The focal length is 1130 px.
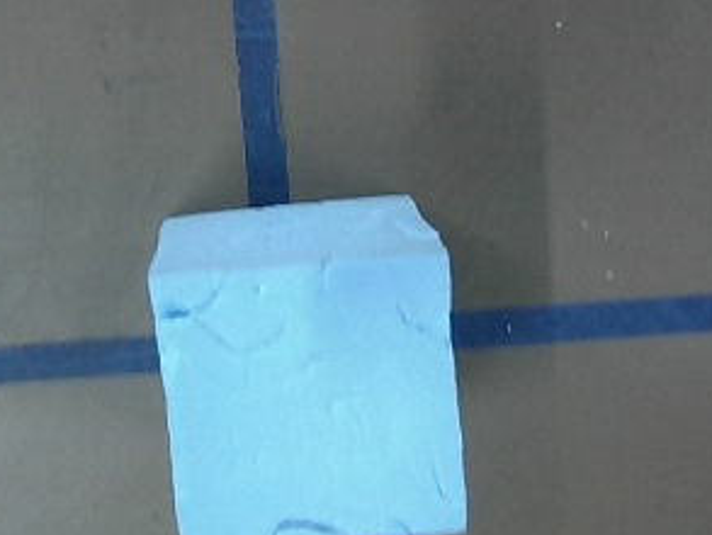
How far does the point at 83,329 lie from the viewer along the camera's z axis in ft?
0.921

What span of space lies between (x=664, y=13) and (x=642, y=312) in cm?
7.3

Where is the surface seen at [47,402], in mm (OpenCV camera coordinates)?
(-79, 35, 285)

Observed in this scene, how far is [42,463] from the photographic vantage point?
28.9 centimetres

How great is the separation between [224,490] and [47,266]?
0.082 metres

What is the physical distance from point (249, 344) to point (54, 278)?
0.254 ft

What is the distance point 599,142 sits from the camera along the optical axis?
0.918 feet

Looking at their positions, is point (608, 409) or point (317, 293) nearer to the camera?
point (317, 293)

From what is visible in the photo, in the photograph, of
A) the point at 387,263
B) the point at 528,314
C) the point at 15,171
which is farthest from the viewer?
the point at 528,314

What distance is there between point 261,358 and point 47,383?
8.5 cm

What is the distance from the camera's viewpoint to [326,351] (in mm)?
225

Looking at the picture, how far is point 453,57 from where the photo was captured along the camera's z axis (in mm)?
272

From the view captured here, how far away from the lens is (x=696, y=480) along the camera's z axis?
304 millimetres

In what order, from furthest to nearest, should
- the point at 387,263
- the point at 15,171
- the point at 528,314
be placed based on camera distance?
the point at 528,314 → the point at 15,171 → the point at 387,263

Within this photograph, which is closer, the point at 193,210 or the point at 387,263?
the point at 387,263

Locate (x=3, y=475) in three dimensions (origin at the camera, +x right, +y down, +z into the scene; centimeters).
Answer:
(-9.2, 5.4, 28.9)

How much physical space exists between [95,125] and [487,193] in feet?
0.317

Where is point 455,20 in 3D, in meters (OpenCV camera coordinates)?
(0.023, -0.058, 0.270)

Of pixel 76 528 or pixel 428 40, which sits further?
pixel 76 528

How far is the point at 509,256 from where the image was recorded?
0.936 feet

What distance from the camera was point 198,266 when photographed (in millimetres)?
226

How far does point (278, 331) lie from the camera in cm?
22.3

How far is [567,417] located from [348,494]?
86 millimetres
